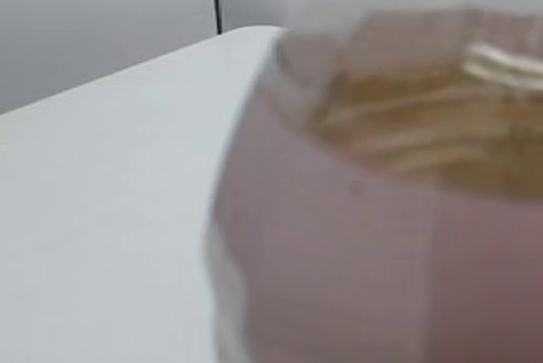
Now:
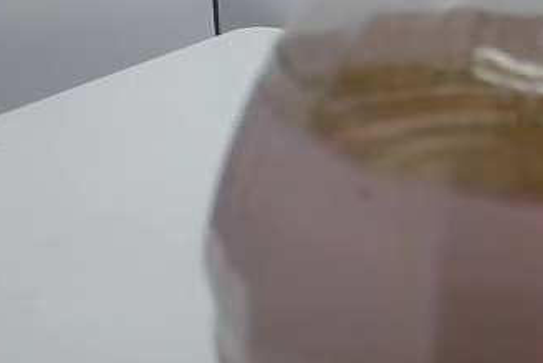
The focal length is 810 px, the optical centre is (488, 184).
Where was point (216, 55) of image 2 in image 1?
[215, 54]
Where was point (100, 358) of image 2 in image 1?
[99, 357]
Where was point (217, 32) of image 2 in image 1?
[219, 30]
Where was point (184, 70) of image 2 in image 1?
[184, 69]
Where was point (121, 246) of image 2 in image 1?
[121, 245]
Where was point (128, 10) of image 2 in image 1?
[128, 10]
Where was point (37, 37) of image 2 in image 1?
[37, 36]
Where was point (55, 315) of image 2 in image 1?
[55, 314]
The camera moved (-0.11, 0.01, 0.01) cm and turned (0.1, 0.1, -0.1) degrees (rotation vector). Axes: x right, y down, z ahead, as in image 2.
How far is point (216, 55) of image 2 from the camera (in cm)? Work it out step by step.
Match in image 1: (215, 54)
Lens distortion: small
With the camera's turn undone = (215, 54) rotated by (-0.1, -0.1, 0.1) degrees = (214, 55)
Parallax in x = 214 - 216 = -2 px, too small to triangulate
Depth by eye ≈ 55.0 cm
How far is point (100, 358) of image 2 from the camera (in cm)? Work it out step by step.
Match in image 1: (99, 357)
Lens distortion: small
With the camera's turn undone = (99, 357) rotated by (-0.1, -0.1, 0.1) degrees = (97, 358)
Parallax in x = 97 - 100 = -3 px, too small to triangulate
Depth by eye ≈ 28.0 cm
